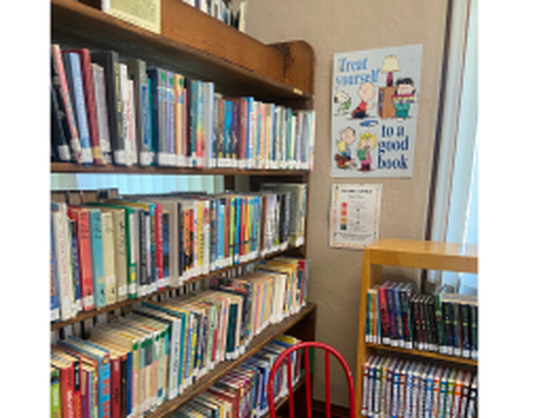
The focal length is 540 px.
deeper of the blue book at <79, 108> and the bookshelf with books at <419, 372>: The bookshelf with books
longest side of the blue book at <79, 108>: 22.0cm
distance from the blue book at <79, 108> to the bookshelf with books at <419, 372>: 146.9cm
